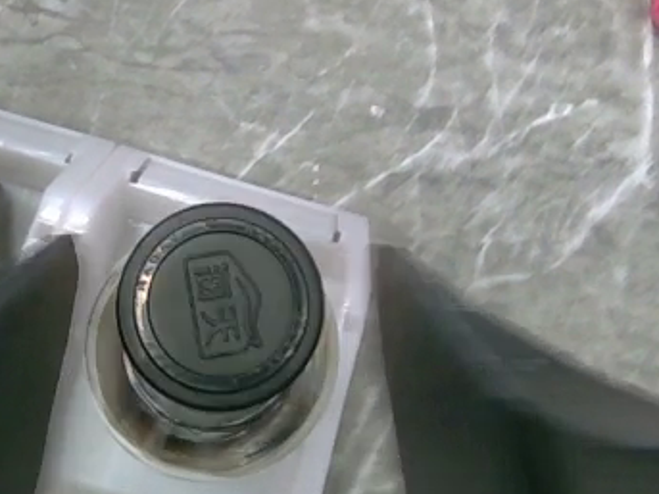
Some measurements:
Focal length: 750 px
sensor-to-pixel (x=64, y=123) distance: 36.5 cm.
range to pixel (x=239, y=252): 14.4 cm.
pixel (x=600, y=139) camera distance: 41.5 cm.
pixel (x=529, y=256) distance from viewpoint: 39.4 cm.
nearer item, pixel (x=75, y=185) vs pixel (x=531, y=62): Pixel (x=75, y=185).
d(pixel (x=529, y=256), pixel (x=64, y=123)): 24.5 cm.
